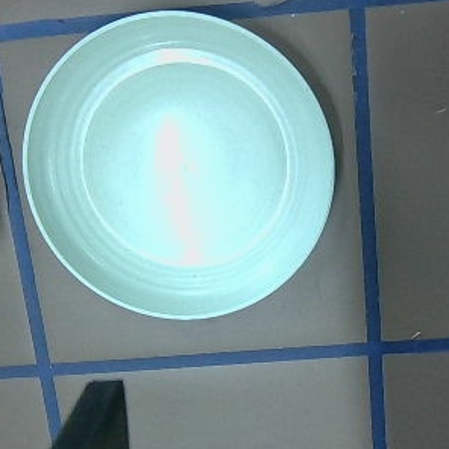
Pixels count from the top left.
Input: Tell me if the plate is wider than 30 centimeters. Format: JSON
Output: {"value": false}
